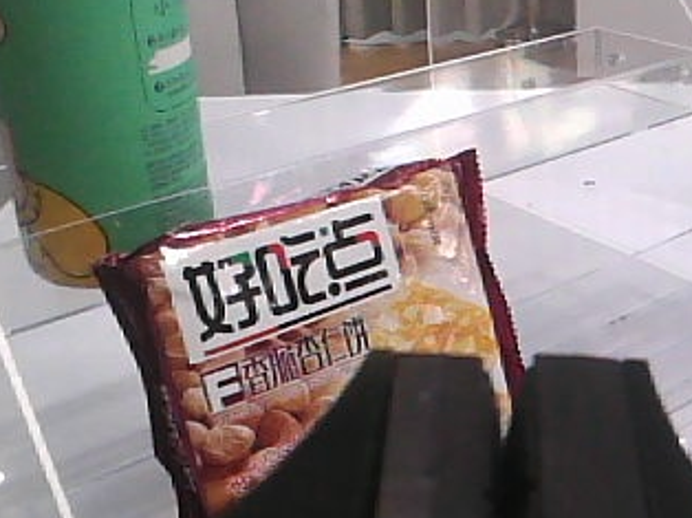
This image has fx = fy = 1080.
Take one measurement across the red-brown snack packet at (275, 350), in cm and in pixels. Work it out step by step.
Actual span ≈ 13.4 cm
Opposite edges: (145, 393), (495, 278)
Span in pixels = √((495 - 145)² + (393 - 278)²) = 368 px
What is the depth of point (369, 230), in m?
0.376
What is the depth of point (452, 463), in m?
0.094
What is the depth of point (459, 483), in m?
0.091
